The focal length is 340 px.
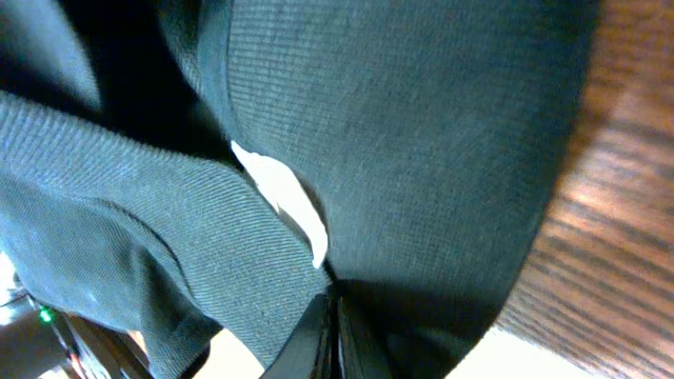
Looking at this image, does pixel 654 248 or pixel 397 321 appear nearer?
pixel 654 248

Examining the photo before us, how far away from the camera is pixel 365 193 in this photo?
79 mm

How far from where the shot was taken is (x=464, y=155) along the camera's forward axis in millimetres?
70

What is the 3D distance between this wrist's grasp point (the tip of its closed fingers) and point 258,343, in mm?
34

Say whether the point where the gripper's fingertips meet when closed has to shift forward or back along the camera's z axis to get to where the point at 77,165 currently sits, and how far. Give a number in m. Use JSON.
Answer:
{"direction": "forward", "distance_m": 0.018}

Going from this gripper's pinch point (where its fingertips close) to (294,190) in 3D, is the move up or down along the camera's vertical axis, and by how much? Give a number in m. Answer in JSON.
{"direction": "up", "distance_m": 0.034}

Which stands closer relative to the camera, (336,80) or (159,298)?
(336,80)

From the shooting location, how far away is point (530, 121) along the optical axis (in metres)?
0.06

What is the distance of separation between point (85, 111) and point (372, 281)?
10.4cm

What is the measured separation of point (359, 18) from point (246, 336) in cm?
10.1

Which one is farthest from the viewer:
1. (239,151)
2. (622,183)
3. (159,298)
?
(159,298)

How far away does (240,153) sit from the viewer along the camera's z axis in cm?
10.2

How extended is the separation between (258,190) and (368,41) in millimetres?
54

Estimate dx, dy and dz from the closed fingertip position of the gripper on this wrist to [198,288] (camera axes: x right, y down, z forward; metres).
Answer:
(-0.047, 0.000, 0.023)

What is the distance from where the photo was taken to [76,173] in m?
0.12

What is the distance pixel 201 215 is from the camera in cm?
10.9

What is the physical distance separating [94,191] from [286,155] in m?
0.08

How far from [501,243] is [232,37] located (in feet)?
0.26

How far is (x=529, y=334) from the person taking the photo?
0.08m

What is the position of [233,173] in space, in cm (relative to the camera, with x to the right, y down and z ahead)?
(-3.0, -0.4, 10.1)

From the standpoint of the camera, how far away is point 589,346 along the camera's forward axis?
7.3 cm

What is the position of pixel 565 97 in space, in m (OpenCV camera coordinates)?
(0.042, -0.016, 0.061)

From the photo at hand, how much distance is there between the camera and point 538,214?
7.0 cm

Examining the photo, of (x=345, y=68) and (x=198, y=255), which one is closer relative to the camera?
(x=345, y=68)

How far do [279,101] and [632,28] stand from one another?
0.07 m

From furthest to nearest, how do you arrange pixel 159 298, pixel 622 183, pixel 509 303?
pixel 159 298, pixel 509 303, pixel 622 183

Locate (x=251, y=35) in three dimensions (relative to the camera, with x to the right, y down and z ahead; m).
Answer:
(-0.019, -0.035, 0.078)
